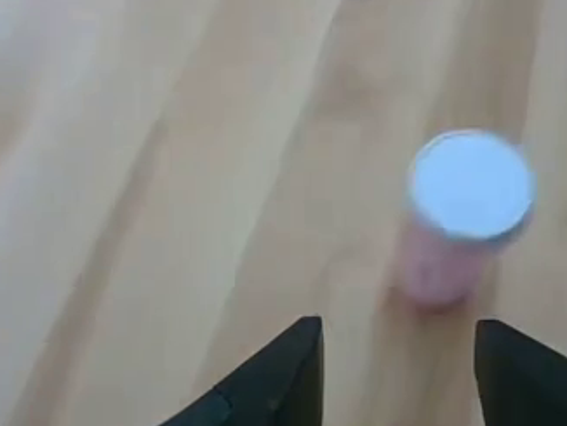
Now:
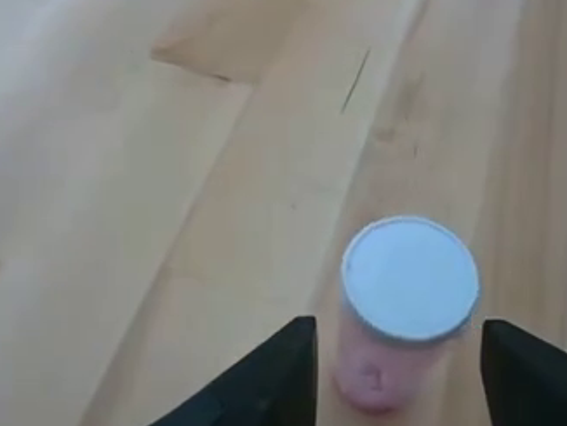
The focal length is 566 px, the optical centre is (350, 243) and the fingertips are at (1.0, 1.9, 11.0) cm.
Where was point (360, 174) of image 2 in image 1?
[334, 32]
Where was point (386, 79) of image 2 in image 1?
out of view
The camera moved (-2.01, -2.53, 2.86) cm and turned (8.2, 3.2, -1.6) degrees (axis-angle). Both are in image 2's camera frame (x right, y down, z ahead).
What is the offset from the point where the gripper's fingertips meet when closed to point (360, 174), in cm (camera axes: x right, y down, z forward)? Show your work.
In image 1: (334, 32)
Lens distortion: small
Without the rotation = (334, 32) rotated by (-8.2, -3.2, 1.6) degrees = (308, 119)
Disparity in y = 119 - 174 = -55 px
Pixels from centre = 119 - 243 = -124 px
Depth = (focal length × move down - pixels from centre × move ahead) / disparity = (566 × (-2.53) - (-124) × 2.86) / (-55) = (-1431.98 - (-354.64)) / (-55) = -1077.34 / (-55) = 19.6 cm
Right of the camera = (x - centre x) × depth / focal length = (360 - 350) × 19.6 / 566 = 0.3 cm
Down from the camera = (y - centre y) × depth / focal length = (174 - 243) × 19.6 / 566 = -2.4 cm
Offset = (right, down, depth) - fingertips = (0.3, -2.4, 19.6) - (1.0, 1.9, 11.0) = (-0.7, -4.3, 8.6) cm
Would closing now pinch that exact spot? no
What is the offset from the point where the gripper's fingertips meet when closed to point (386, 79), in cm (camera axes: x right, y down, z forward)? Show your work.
In image 1: out of view, so can't triangulate
Depth by eye ≈ 22.0 cm
Right of the camera = (x - centre x) × depth / focal length = (386 - 350) × 22.0 / 566 = 1.4 cm
Down from the camera = (y - centre y) × depth / focal length = (79 - 243) × 22.0 / 566 = -6.4 cm
Offset = (right, down, depth) - fingertips = (1.4, -6.4, 22.0) - (1.0, 1.9, 11.0) = (0.4, -8.3, 11.0) cm
Would closing now pinch that exact spot? no
